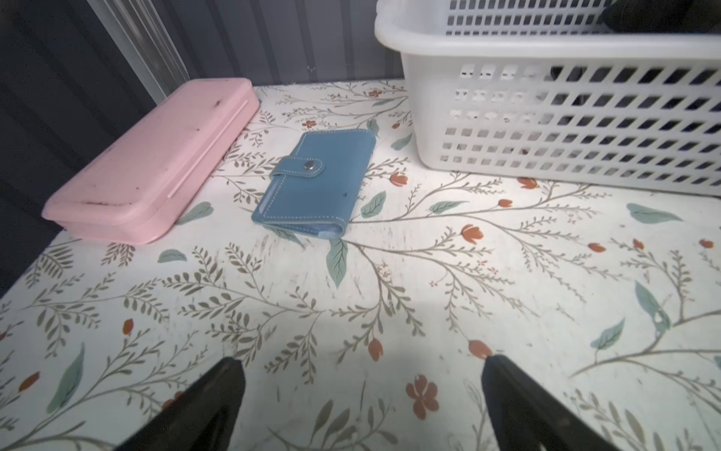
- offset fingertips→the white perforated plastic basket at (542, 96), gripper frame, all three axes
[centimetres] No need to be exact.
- right 11 cm, up 8 cm, forward 10 cm
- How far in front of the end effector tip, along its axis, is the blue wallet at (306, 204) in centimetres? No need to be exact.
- 11 cm
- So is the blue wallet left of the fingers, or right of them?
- left
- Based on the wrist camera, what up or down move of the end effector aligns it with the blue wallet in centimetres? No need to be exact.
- up 2 cm
